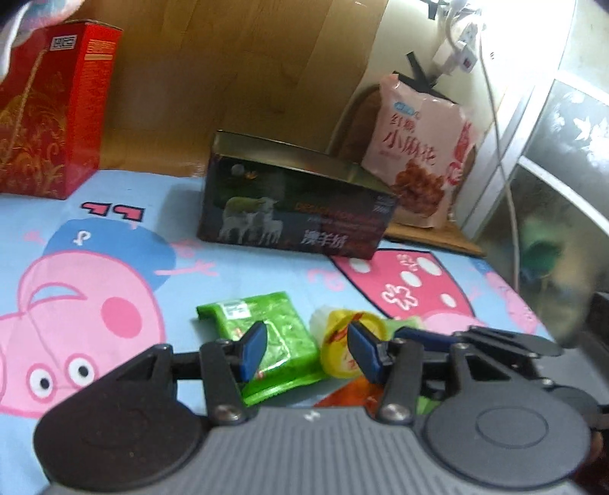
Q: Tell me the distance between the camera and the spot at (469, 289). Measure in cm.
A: 37.1 cm
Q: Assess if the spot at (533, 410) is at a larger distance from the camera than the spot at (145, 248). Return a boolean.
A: false
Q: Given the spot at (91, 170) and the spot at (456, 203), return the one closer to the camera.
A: the spot at (91, 170)
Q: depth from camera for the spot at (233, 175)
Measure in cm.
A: 22.7 cm
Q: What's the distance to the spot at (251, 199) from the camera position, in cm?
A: 24.5 cm
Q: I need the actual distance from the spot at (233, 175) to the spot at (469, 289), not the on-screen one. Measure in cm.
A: 35.0 cm
